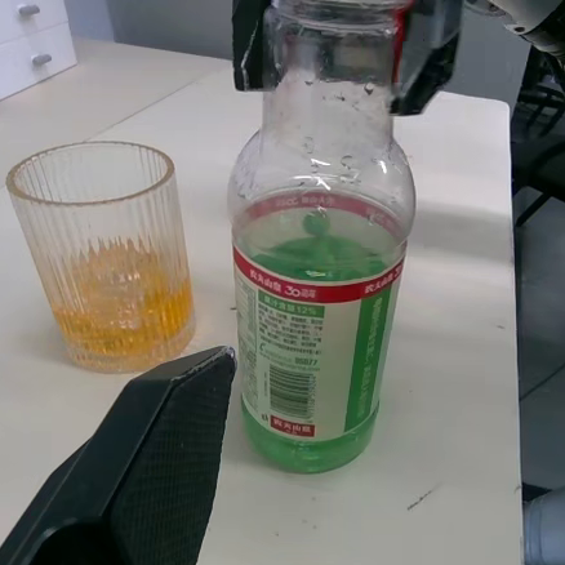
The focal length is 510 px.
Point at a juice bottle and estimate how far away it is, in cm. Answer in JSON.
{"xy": [323, 194], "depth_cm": 15.4}
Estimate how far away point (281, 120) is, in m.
0.151
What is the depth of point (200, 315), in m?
0.295
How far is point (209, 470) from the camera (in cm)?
8.6
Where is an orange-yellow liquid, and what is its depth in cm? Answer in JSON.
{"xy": [124, 316], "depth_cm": 23.7}
